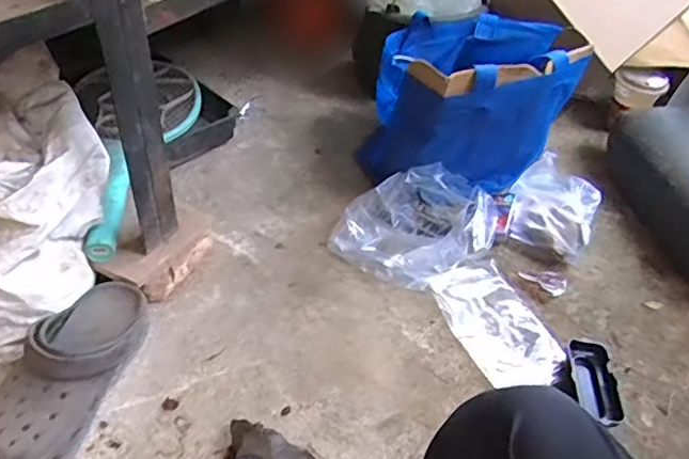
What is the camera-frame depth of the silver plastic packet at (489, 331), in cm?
78.9
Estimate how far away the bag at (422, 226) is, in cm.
86.8
